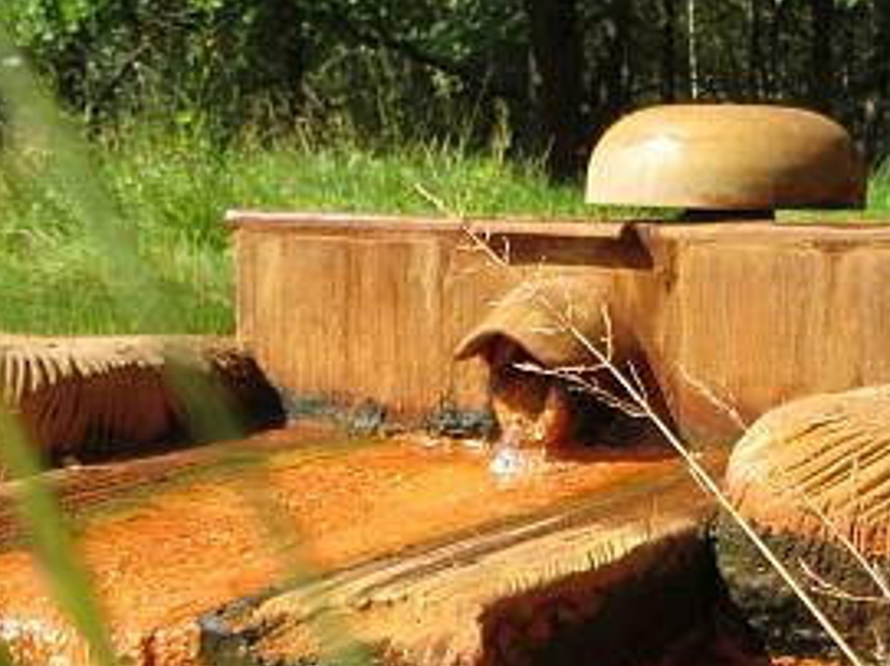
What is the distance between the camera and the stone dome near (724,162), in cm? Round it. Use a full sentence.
From where the picture was taken, the stone dome near (724,162) is about 462 centimeters away.
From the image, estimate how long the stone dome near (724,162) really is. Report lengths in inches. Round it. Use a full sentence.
The real-world length of the stone dome near (724,162) comes to approximately 21 inches.
